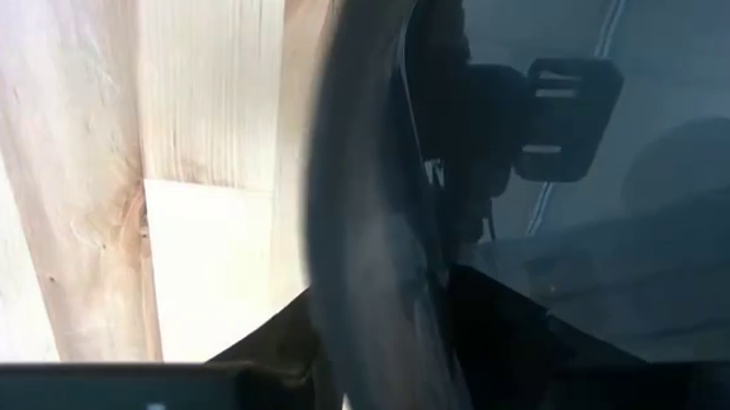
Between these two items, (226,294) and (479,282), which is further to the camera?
(226,294)

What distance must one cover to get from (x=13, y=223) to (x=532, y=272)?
19.8 centimetres

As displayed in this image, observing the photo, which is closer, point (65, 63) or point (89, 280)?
point (65, 63)

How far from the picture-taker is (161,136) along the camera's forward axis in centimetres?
14.1

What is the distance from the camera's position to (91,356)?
18.7 cm

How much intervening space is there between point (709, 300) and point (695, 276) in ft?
0.047

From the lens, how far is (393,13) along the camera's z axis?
0.124 meters

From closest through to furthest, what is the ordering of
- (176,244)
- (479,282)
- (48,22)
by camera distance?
1. (479,282)
2. (48,22)
3. (176,244)

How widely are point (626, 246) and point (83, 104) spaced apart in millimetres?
202

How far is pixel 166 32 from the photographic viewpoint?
125mm

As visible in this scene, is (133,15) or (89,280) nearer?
(133,15)

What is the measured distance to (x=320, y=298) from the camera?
83mm

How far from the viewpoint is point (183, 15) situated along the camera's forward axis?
12.3 centimetres

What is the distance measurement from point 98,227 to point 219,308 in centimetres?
5.8

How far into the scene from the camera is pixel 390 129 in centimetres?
13.3

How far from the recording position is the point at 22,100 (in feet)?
0.435

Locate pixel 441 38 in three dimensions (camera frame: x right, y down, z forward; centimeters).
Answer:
(2.4, -5.1, 12.5)

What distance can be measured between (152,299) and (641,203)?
0.653 ft

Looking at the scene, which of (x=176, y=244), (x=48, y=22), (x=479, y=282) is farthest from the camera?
(x=176, y=244)

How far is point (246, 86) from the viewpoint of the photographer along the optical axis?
13.4 cm

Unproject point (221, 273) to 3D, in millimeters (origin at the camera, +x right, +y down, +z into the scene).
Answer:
(-59, 29, 170)

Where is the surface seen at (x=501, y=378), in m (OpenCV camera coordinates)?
(0.025, 0.032, 0.075)
